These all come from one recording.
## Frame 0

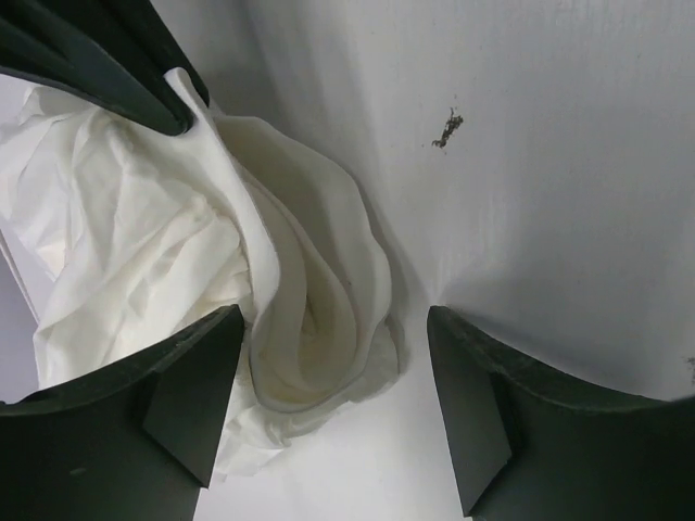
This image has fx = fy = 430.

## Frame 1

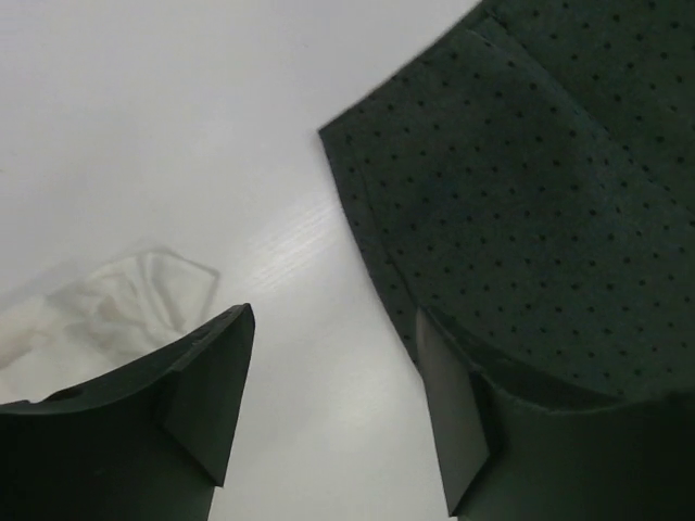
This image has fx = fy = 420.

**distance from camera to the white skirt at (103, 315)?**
The camera is 32.2 centimeters from the white skirt at (103, 315).

